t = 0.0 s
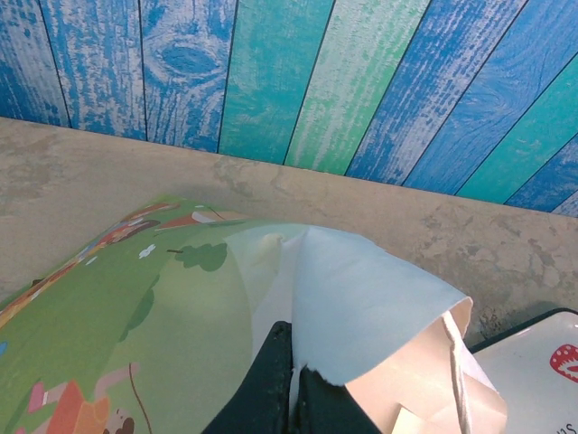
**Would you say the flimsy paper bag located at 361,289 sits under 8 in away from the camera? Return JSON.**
{"result": true}

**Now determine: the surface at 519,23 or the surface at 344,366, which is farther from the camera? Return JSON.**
{"result": "surface at 519,23"}

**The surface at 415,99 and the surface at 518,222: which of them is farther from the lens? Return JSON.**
{"result": "surface at 518,222"}

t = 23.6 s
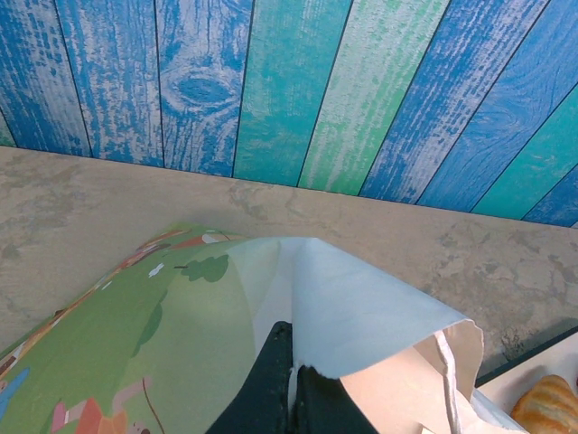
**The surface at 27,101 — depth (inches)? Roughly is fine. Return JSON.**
{"result_in": 16}

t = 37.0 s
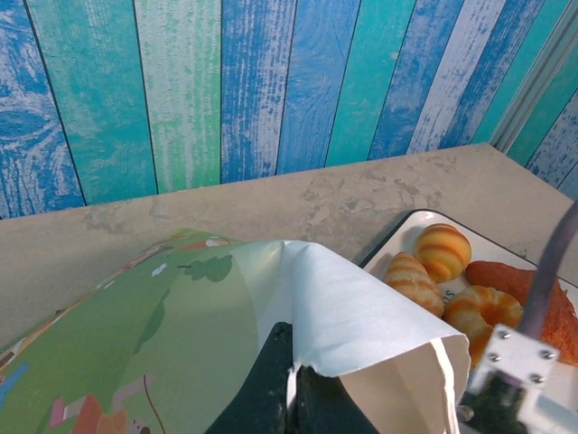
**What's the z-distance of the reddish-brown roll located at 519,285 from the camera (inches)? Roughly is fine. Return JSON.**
{"result_in": 16}

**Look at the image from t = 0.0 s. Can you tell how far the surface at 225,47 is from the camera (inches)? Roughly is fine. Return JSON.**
{"result_in": 15}

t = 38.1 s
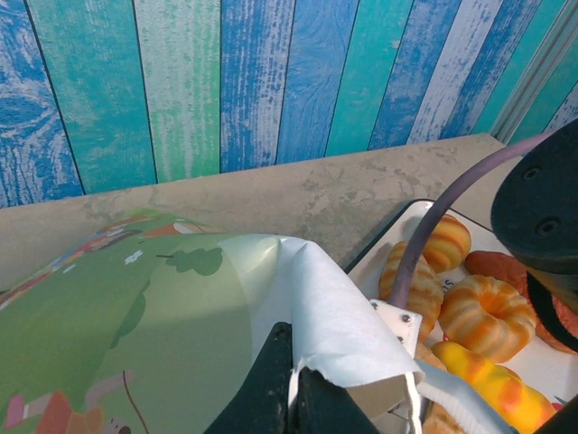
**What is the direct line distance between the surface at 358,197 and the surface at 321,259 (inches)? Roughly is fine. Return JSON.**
{"result_in": 17}

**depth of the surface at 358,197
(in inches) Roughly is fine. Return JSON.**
{"result_in": 21}

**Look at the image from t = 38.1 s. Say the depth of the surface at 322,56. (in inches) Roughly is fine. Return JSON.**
{"result_in": 20}

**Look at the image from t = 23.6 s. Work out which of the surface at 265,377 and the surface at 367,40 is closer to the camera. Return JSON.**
{"result": "surface at 265,377"}

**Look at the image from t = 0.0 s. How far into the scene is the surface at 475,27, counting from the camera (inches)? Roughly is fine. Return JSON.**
{"result_in": 15}

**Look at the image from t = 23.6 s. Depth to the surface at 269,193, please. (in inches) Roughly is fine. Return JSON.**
{"result_in": 19}

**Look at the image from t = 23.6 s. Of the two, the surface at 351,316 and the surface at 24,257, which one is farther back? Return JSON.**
{"result": "surface at 24,257"}

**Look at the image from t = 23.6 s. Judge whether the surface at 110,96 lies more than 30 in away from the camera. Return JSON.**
{"result": false}

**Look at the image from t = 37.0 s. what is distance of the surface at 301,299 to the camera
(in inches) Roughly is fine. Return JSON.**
{"result_in": 4}

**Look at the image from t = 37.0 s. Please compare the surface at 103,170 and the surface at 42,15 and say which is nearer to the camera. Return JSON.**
{"result": "surface at 42,15"}

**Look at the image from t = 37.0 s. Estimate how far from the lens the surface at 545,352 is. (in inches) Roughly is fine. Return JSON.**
{"result_in": 5}

